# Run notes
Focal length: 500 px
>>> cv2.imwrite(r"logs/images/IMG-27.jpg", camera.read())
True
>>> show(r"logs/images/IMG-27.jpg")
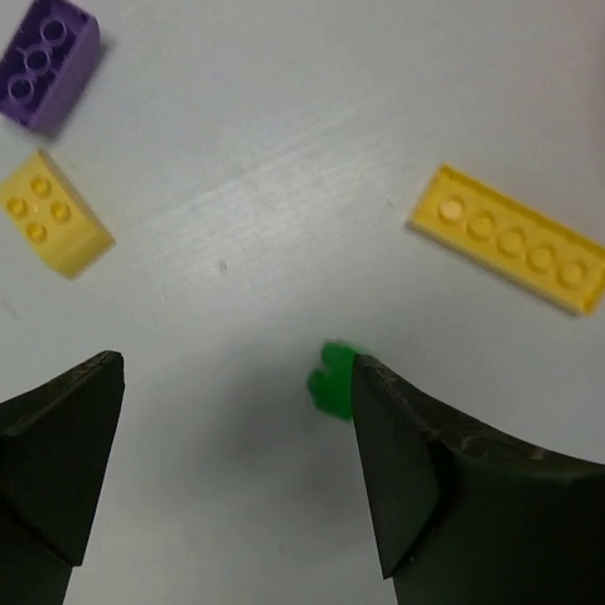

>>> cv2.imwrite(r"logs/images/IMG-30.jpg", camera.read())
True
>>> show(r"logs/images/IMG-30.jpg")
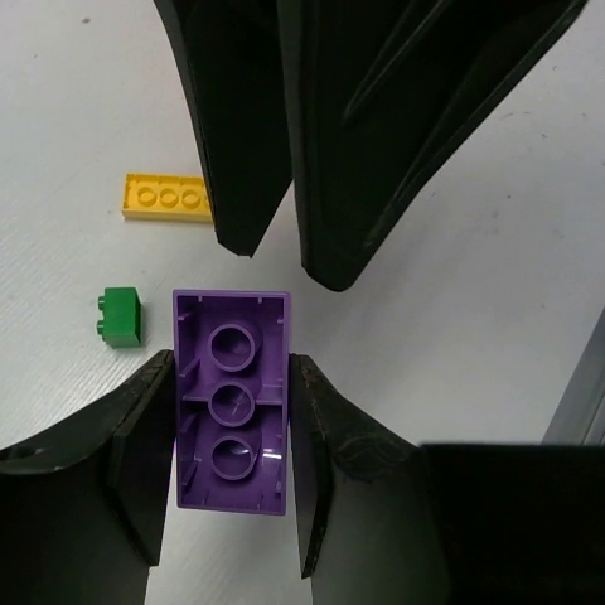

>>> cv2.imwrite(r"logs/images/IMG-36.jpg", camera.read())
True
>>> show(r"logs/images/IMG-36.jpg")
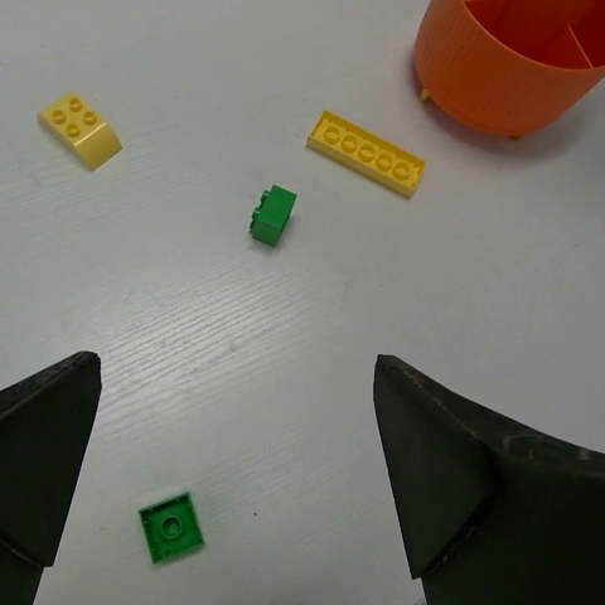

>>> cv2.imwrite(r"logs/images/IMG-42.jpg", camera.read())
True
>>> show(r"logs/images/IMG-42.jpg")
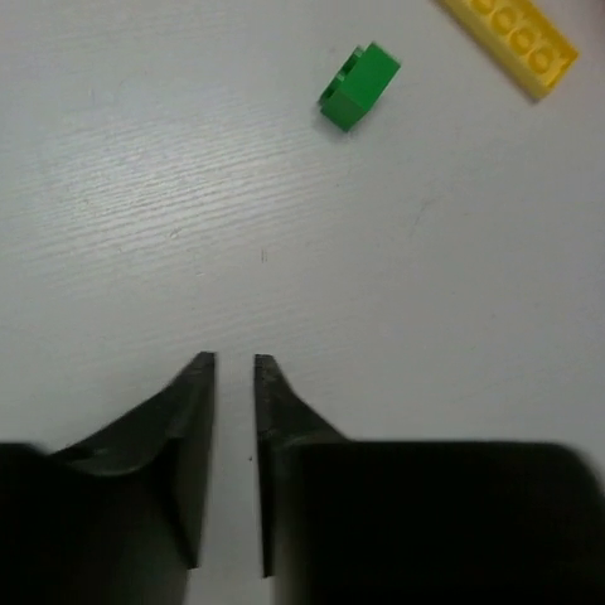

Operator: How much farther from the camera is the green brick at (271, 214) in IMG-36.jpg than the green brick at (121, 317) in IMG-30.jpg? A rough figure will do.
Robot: 5 centimeters
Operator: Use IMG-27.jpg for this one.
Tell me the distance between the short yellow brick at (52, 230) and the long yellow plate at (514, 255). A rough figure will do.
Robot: approx. 22 centimeters
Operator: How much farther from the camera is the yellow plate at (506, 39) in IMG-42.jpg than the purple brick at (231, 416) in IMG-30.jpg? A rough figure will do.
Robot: 15 centimeters
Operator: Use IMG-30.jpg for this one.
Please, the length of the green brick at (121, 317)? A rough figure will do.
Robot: approx. 4 centimeters
